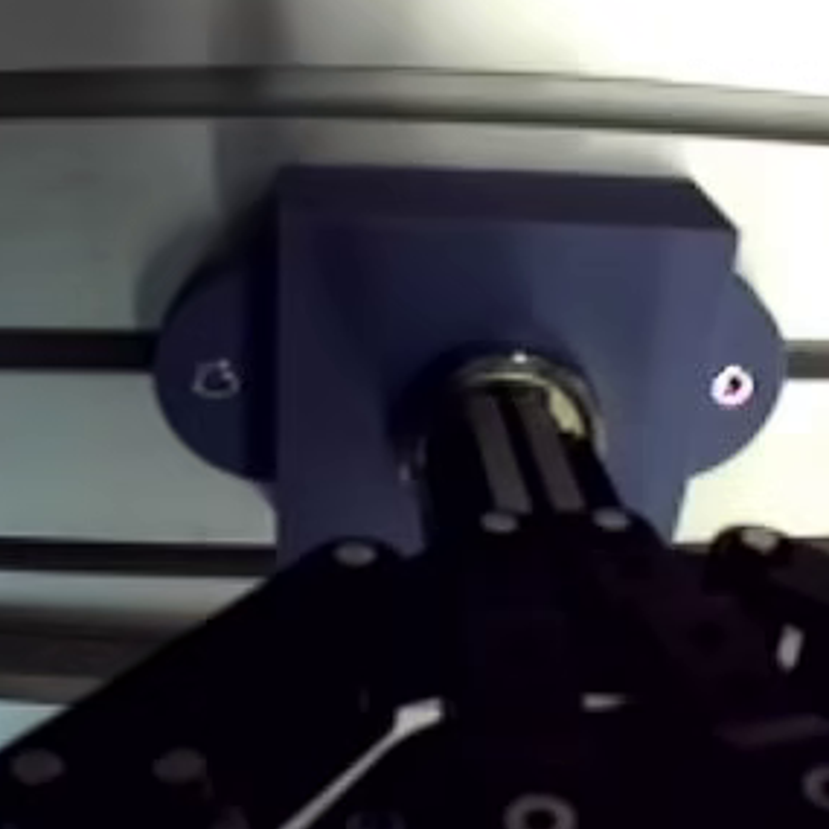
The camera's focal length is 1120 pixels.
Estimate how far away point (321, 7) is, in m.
0.18
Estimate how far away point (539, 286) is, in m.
0.18
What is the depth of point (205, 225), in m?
0.20
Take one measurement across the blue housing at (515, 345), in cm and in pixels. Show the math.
Physical size ≈ 11.6 cm
Endpoints: (152, 376), (775, 324)
Size in the image = √((775 − 152)² + (376 − 324)²) = 625 px
